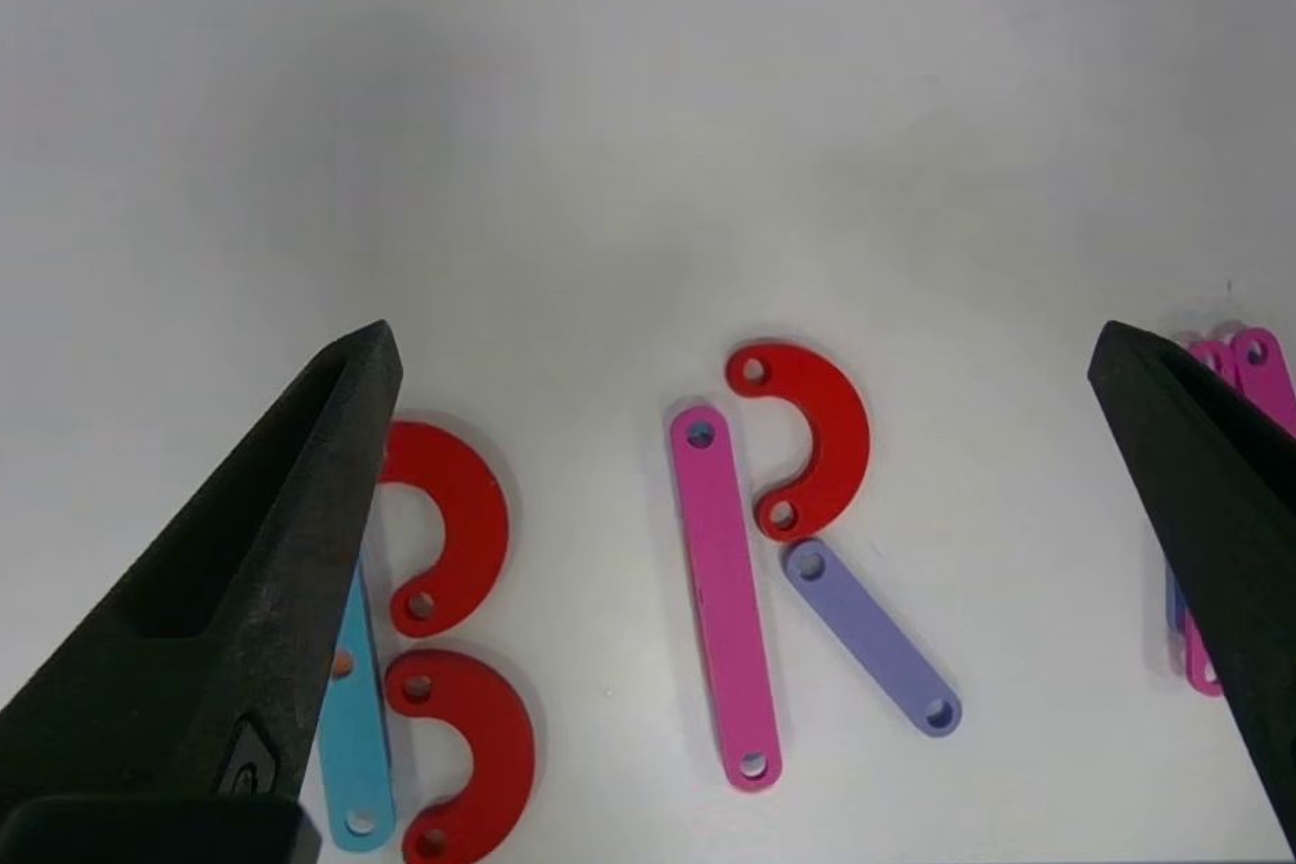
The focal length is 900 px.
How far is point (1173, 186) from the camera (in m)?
0.337
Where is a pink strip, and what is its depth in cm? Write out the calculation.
Pixel: (713, 516)
Edges: (695, 406), (757, 789)
Span in pixels = sqrt((757 - 695)^2 + (789 - 406)^2) = 388 px
Actual span ≈ 13.2 cm
Distance from the camera = focal length * actual span / span in pixels = 900 * 13.2 / 388 = 30.6 cm
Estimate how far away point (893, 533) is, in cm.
31.8
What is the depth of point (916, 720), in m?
0.314
